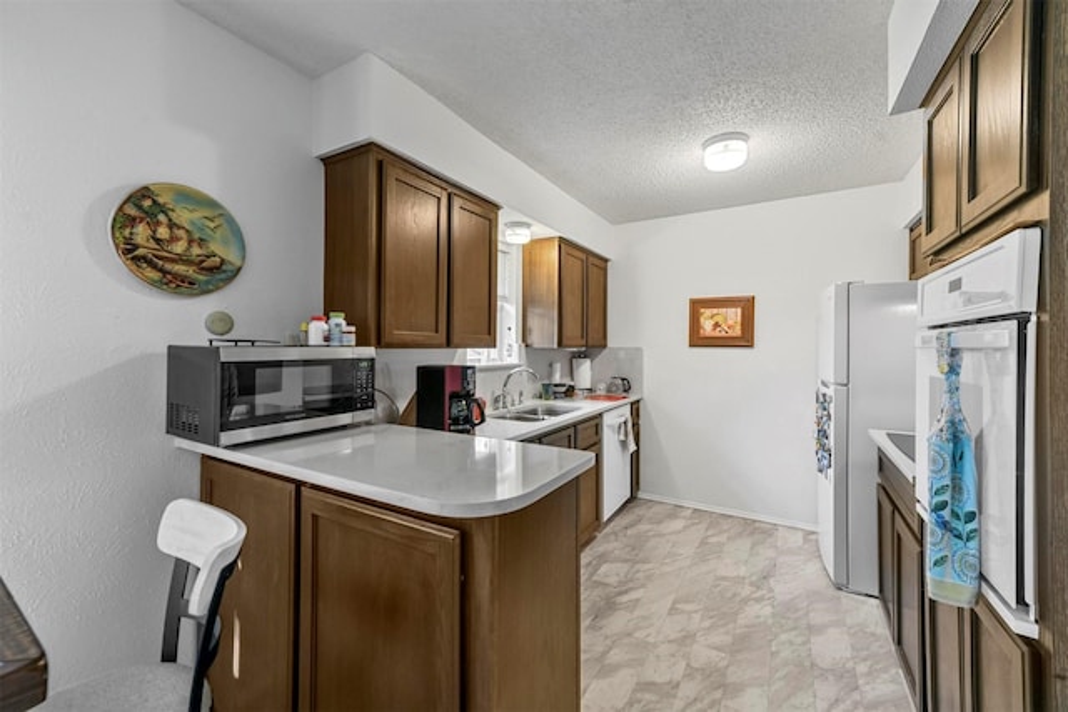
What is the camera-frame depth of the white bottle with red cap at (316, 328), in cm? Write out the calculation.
Edges: (317, 314), (317, 345)
Physical size across the view: about 12.1 cm
Size in the image = 345 - 314 = 31 px
Focal length: about 460 px
Distance from the camera = focal length * physical size / size in the image = 460 * 12.1 / 31 = 179.5 cm
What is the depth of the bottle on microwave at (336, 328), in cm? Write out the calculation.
Edges: (336, 311), (336, 346)
Physical size across the view: about 13.8 cm
Size in the image = 346 - 311 = 35 px
Distance from the camera = focal length * physical size / size in the image = 460 * 13.8 / 35 = 181.4 cm
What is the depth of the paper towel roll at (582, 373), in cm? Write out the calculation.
Edges: (581, 356), (581, 390)
Physical size across the view: about 31.9 cm
Size in the image = 390 - 356 = 34 px
Distance from the camera = focal length * physical size / size in the image = 460 * 31.9 / 34 = 431.6 cm
